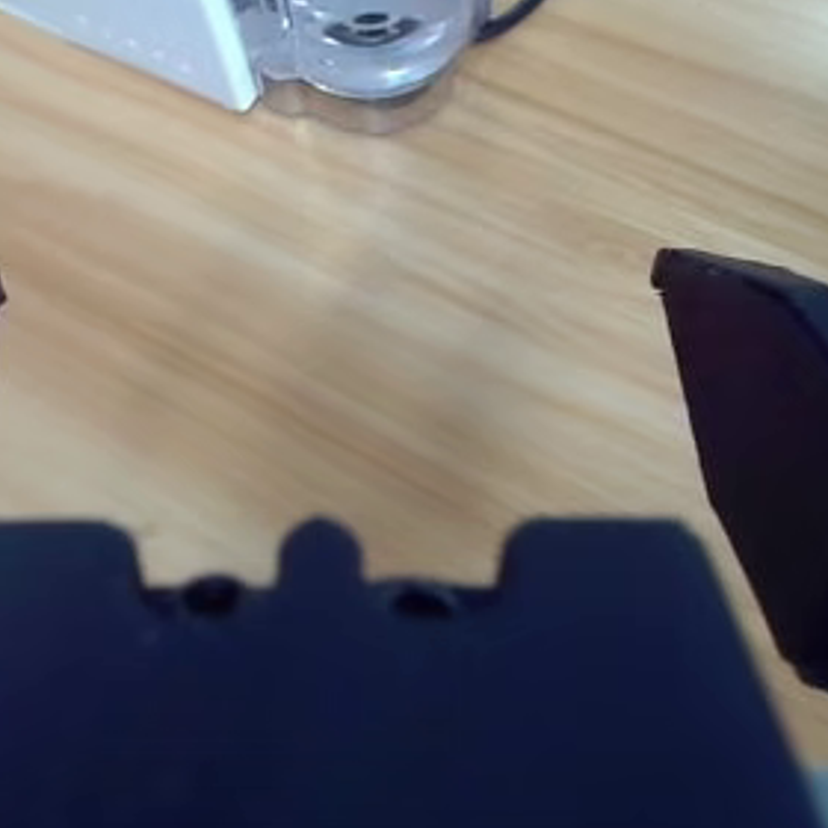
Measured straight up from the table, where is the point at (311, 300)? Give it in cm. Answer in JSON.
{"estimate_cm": 0.0}
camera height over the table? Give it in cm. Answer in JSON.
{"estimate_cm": 29.4}
